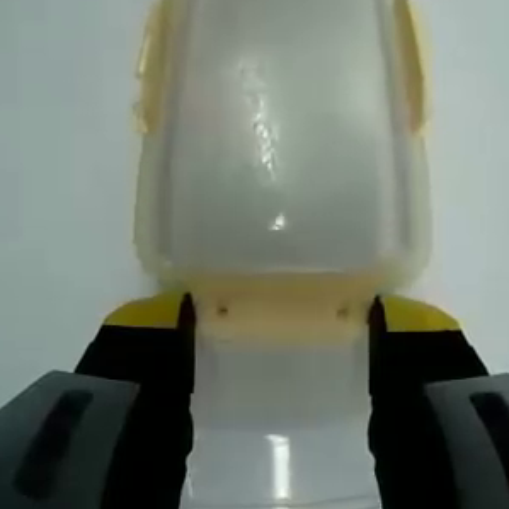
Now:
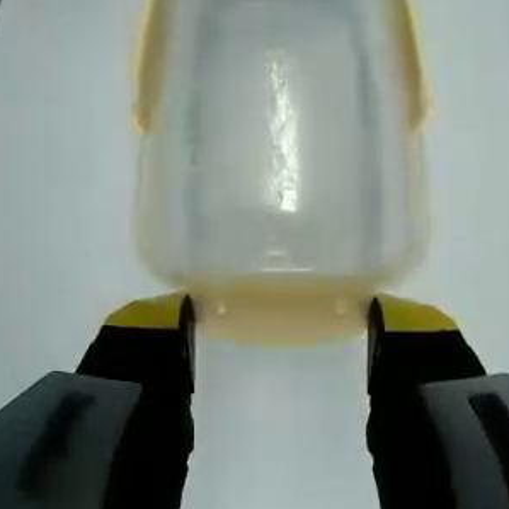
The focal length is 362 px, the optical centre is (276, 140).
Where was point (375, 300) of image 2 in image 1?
on the gripper
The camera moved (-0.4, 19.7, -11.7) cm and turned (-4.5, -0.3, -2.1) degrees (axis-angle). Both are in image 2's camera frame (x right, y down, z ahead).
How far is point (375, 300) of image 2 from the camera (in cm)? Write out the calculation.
Match in image 1: it moves with the camera, so can't triangulate
Estimated depth ≈ 10.6 cm
